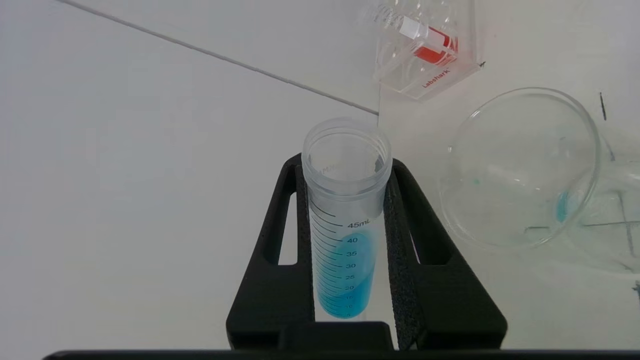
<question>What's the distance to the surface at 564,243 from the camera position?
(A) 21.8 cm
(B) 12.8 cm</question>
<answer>A</answer>
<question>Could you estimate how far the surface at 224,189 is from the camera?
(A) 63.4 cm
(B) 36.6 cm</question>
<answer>B</answer>
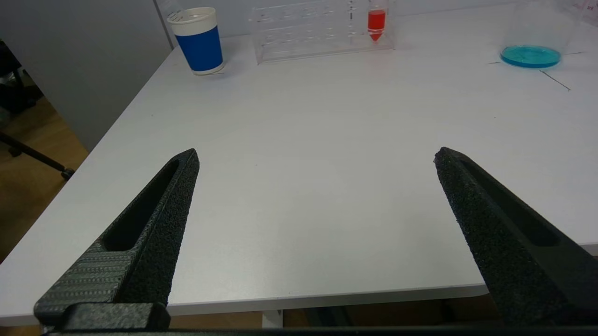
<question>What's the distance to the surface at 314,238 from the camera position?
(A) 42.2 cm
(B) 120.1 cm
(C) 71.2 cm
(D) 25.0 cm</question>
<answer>D</answer>
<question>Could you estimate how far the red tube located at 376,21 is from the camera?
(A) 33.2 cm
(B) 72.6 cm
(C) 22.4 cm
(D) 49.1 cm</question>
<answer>D</answer>
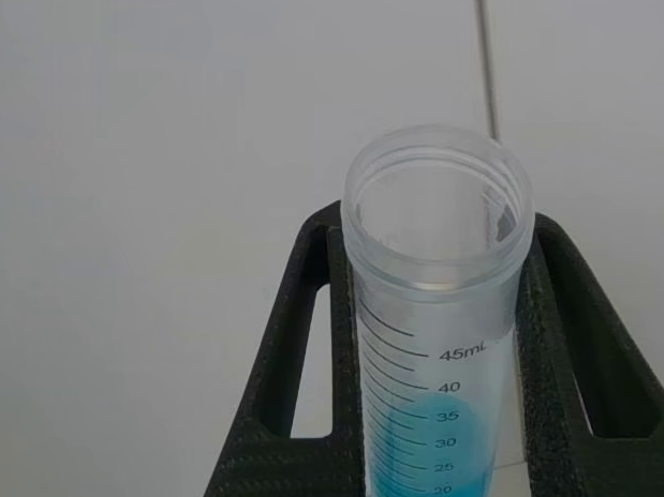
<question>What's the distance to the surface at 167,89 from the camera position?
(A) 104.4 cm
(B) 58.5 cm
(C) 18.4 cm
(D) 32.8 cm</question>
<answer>D</answer>
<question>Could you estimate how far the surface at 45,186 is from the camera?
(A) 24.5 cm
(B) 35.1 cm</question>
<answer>B</answer>
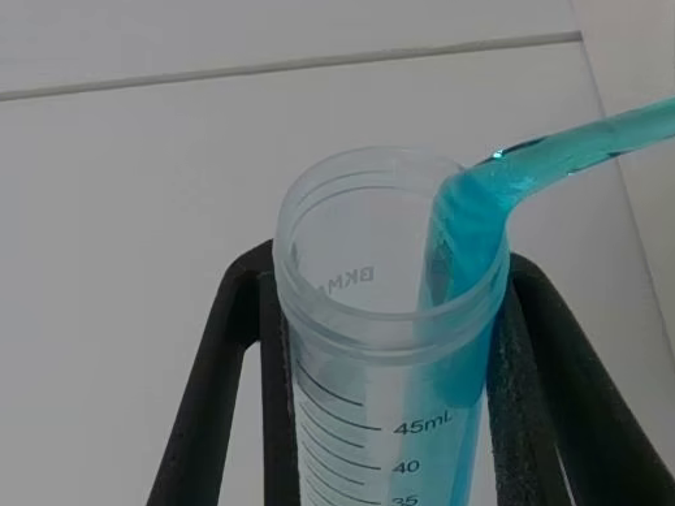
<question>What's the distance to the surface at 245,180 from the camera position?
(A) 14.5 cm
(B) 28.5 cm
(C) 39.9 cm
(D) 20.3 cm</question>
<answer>C</answer>
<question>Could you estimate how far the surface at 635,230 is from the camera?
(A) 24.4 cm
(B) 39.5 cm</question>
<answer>B</answer>
